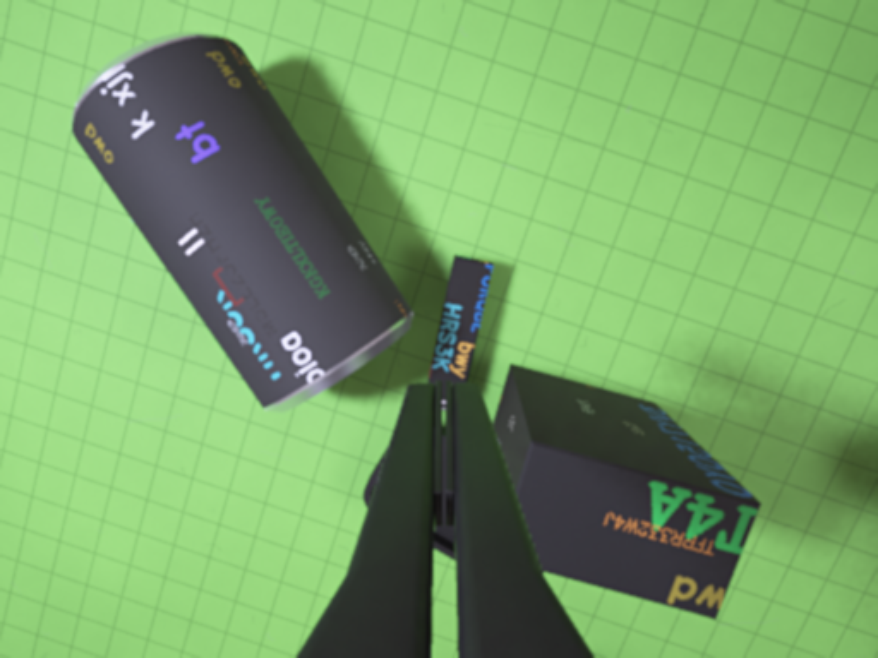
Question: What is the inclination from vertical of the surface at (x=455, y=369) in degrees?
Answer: 90 deg.

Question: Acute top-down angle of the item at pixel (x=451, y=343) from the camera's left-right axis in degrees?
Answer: 78 deg.

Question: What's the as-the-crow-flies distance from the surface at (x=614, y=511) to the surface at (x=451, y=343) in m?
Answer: 0.098 m.

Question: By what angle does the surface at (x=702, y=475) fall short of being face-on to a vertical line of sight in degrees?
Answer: 90 deg.

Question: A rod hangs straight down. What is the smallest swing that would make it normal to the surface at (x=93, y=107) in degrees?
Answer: 20 deg.

